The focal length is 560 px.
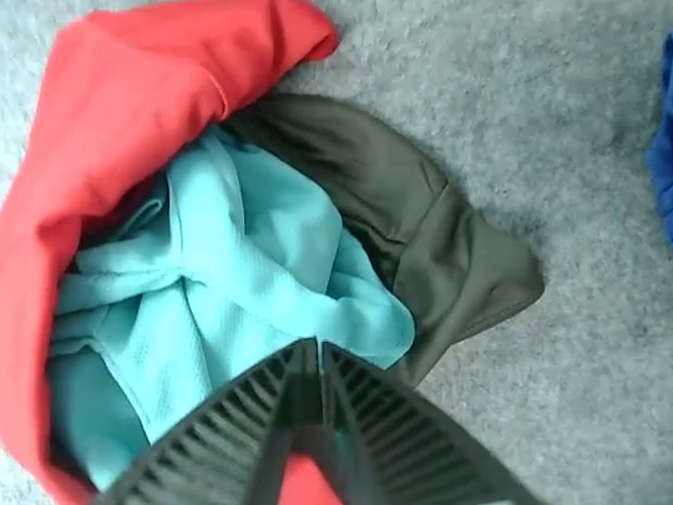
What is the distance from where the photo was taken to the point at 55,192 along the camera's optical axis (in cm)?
19.4

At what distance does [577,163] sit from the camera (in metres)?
0.25

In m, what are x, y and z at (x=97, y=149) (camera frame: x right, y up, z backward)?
(-0.085, 0.037, -0.203)

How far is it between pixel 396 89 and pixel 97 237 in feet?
0.49

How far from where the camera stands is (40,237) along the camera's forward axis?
0.19 meters

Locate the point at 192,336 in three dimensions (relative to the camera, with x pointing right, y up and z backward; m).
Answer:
(-0.051, -0.030, -0.200)

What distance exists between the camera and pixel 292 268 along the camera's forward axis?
0.21 metres

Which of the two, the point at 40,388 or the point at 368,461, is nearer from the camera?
the point at 368,461

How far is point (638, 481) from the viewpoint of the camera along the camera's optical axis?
24.9cm

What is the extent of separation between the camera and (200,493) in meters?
0.08

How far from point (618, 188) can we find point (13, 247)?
9.54 inches

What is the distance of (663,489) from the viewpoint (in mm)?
247

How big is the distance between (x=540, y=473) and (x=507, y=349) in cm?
5.9

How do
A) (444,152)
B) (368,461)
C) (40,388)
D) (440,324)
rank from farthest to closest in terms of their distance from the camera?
(444,152), (440,324), (40,388), (368,461)

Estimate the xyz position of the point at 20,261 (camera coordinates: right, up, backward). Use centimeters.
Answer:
(-10.4, -0.3, -18.9)

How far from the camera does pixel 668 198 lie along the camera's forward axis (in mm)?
232

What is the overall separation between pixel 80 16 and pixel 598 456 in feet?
1.15

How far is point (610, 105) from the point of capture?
0.25m

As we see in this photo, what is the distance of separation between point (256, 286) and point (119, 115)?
0.09 metres

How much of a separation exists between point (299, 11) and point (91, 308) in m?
0.15

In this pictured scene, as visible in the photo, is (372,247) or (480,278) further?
(372,247)

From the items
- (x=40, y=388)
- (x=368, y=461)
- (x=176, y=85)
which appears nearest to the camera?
(x=368, y=461)

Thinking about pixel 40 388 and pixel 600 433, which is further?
pixel 600 433
